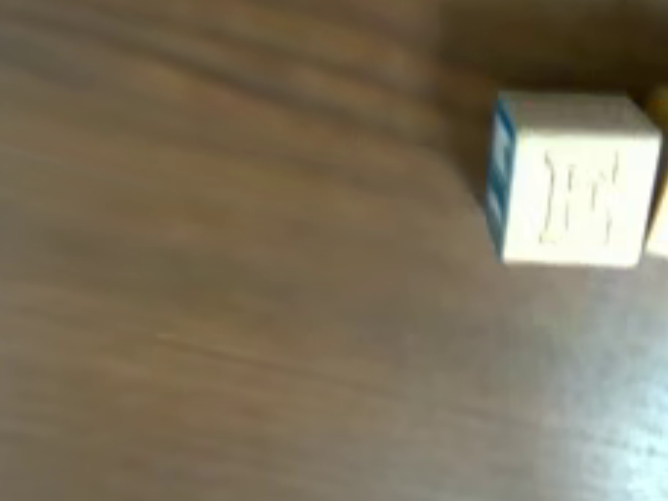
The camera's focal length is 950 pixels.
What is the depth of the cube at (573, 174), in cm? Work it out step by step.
Actual size ≈ 3.8 cm
Endpoints: (569, 265), (577, 95)
Apparent size = √((577 - 569)² + (265 - 95)²) = 170 px
Depth = focal length × actual size / apparent size = 950 × 3.8 / 170 = 21.2 cm
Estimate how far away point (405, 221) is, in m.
0.240
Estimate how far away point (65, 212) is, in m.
0.240
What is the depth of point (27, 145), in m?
0.233
